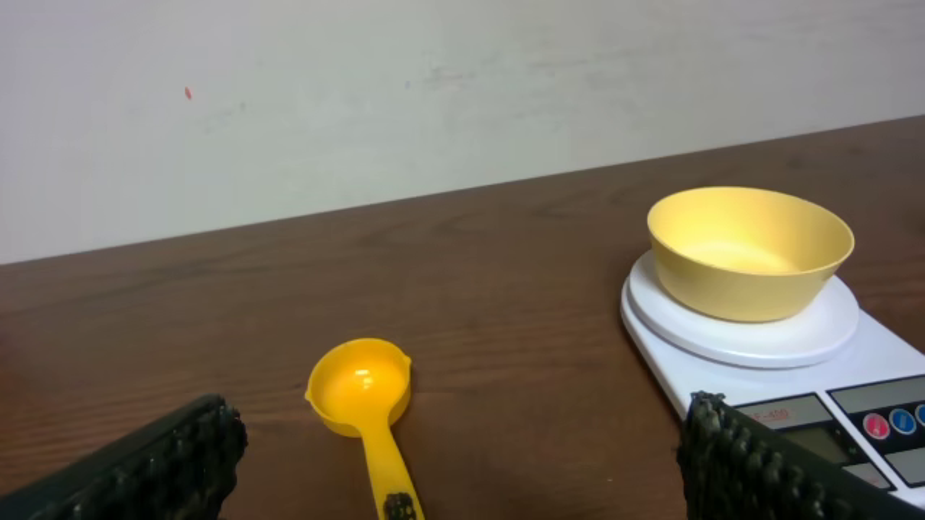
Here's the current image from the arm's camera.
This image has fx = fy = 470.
- Suppose the robot wants the pale yellow-green bowl at 753,246 to leave its view as fast as possible. Should it rotate the camera right or left? Answer in JSON.
- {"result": "left"}
- Suppose the picture is shown in a mirror. Does the white scale at 814,370 then appear on the right? Answer in JSON.
- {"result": "no"}
